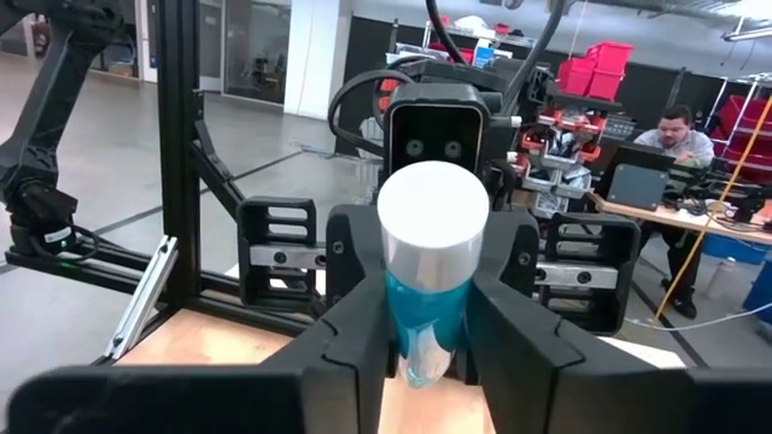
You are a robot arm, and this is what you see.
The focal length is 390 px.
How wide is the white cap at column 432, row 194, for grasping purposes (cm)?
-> 2.0 centimetres
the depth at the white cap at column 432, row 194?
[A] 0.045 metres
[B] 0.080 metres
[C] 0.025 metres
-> B
